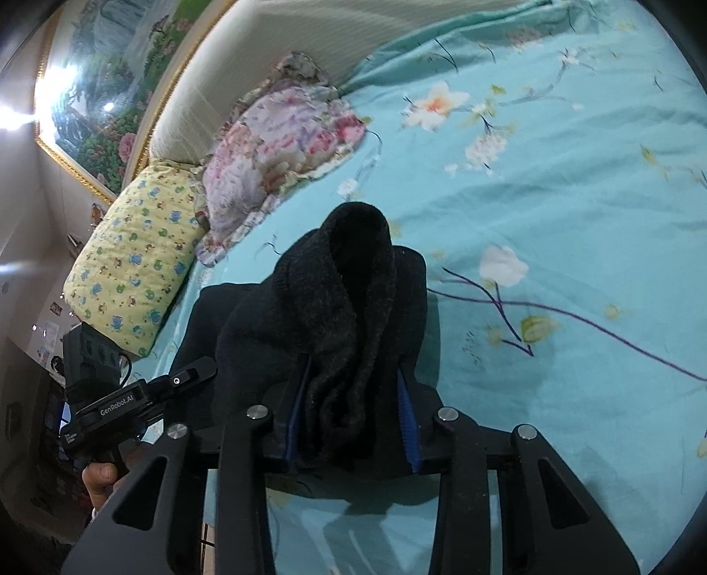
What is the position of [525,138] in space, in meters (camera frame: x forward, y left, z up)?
(0.166, -0.146, 0.128)

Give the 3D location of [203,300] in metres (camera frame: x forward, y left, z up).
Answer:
(0.228, 0.138, -0.008)

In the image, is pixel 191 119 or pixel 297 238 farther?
pixel 191 119

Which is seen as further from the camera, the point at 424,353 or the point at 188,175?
the point at 188,175

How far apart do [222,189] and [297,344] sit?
1.703 feet

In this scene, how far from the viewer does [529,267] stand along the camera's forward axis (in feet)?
0.419

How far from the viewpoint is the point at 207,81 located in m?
0.404

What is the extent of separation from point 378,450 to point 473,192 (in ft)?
0.607

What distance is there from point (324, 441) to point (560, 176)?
0.674 feet

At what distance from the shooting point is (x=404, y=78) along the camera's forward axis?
1.138ft

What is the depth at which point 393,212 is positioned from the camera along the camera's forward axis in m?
0.242

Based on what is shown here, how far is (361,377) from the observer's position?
10.3cm

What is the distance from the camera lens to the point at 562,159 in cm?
13.1

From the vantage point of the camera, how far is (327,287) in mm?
111

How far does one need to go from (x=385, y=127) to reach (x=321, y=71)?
0.726 feet

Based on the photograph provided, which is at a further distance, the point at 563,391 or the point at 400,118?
the point at 400,118

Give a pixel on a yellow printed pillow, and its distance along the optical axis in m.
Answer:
(133, 252), 0.519 m

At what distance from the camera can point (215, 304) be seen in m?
0.217
